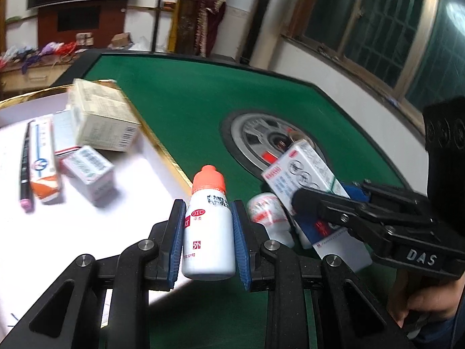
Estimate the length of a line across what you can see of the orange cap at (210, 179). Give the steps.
Actual span ≈ 1.9 cm
Opposite edges: (193, 179), (224, 179)
Span in pixels = 224 - 193 = 31 px
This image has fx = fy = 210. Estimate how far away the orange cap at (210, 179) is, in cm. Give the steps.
Distance from the camera = focal length * actual span / span in pixels = 210 * 1.9 / 31 = 12.9 cm
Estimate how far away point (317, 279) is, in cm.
6.2
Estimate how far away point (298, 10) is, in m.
1.58
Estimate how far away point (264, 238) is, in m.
0.09
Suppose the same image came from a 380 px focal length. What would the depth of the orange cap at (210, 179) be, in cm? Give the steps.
Distance from the camera = focal length * actual span / span in pixels = 380 * 1.9 / 31 = 23.3 cm
